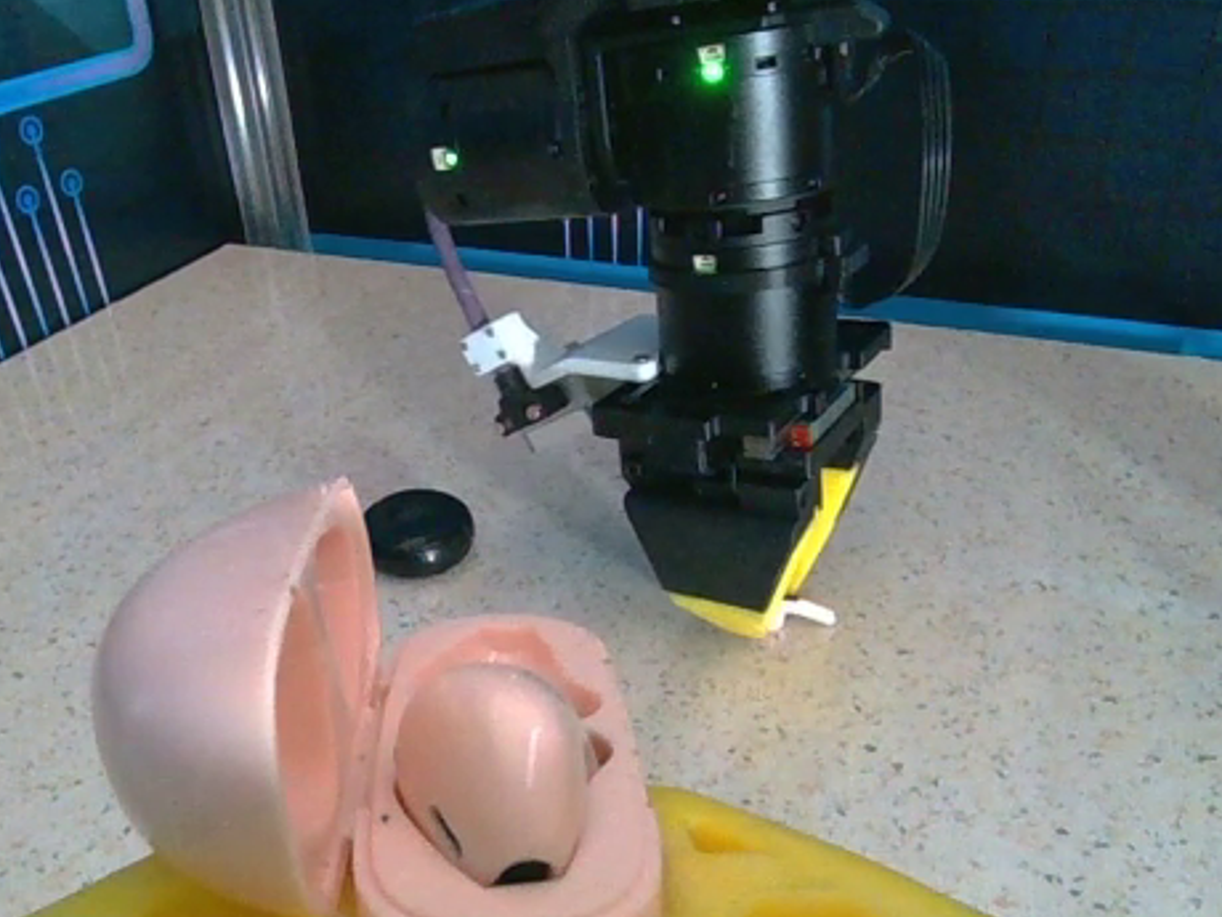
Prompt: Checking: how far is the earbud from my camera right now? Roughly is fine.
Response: 6 cm.

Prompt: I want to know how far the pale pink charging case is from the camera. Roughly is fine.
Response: 6 cm.

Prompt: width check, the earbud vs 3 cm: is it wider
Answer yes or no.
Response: No.

